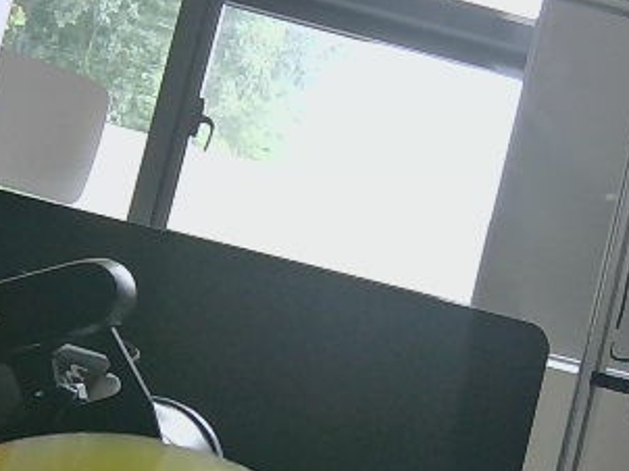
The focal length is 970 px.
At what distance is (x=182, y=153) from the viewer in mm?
2829

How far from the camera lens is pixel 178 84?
2845 millimetres

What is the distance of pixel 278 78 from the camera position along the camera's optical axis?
285.0 centimetres

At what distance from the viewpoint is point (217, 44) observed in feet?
9.377

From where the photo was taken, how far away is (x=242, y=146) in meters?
2.824

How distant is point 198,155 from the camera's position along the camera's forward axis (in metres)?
2.815

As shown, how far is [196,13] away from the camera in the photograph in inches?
113.46

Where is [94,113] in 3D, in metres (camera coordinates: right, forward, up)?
(-0.576, 2.563, 0.318)

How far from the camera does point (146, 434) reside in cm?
38.2

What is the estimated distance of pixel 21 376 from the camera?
38.7 centimetres

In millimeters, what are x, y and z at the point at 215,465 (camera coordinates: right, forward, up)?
(-16, 152, -37)
